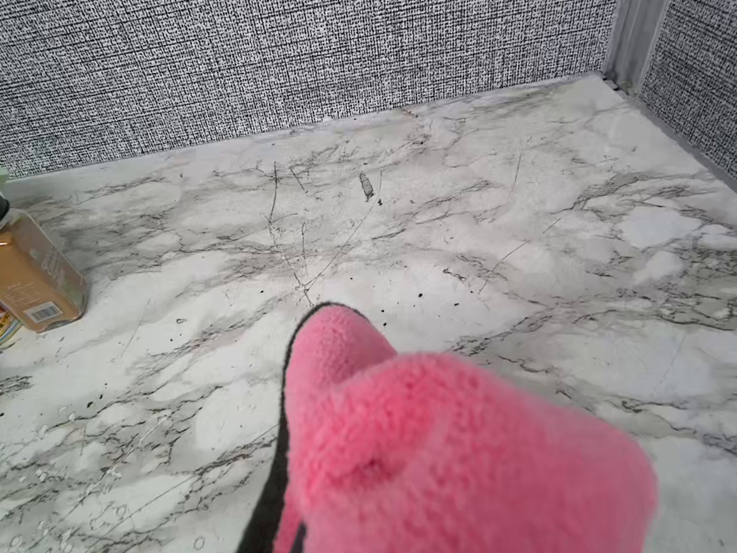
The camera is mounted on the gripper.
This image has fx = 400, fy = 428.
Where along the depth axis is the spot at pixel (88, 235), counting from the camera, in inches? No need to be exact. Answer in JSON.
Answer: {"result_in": 16}
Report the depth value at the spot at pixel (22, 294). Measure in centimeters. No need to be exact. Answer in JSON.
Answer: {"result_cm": 30}
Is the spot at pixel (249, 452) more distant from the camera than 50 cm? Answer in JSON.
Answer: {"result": false}
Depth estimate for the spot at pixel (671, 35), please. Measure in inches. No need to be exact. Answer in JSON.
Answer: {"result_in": 18}
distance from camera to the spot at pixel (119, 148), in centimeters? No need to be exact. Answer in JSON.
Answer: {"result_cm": 54}
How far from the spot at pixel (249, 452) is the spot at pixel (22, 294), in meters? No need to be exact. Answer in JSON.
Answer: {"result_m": 0.22}
